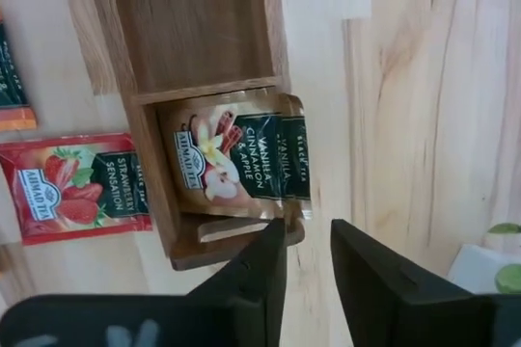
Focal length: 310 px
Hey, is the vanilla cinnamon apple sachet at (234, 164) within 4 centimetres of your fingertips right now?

No.

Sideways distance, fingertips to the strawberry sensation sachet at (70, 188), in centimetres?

Something like 13.5 centimetres left.

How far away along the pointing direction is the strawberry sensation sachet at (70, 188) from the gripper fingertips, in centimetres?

Around 7.5 centimetres forward.

